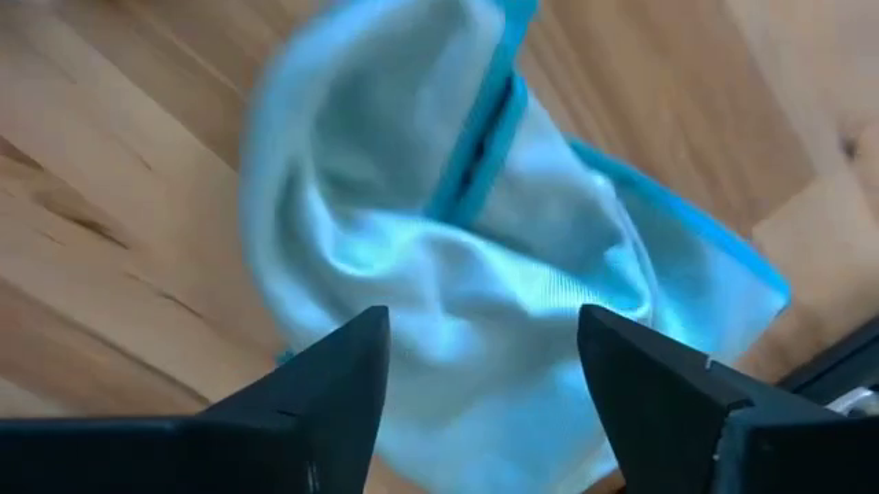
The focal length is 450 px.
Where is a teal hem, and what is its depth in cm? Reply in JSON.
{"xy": [606, 163], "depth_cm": 16.0}
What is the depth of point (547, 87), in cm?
15.3
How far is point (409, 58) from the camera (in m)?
0.12
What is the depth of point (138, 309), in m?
0.17
